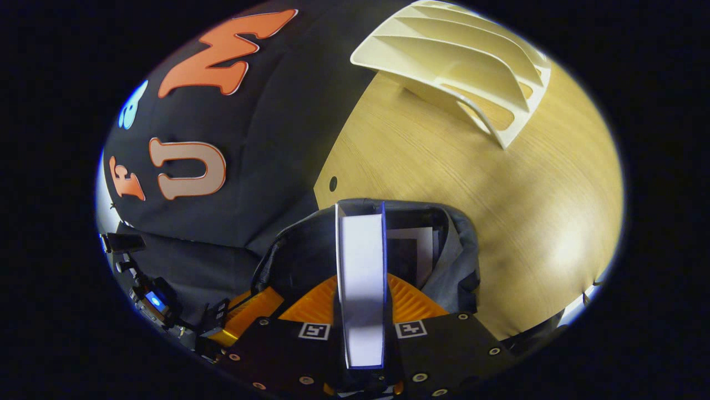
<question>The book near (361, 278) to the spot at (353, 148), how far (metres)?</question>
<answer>0.487 metres</answer>
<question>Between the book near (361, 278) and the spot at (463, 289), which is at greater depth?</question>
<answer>the spot at (463, 289)</answer>
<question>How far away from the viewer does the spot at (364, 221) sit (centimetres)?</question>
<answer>12.8 centimetres</answer>
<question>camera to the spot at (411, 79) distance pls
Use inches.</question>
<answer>5.9 inches</answer>
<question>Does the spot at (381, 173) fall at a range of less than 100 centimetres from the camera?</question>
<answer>yes</answer>
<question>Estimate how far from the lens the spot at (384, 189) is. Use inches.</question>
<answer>15.8 inches</answer>
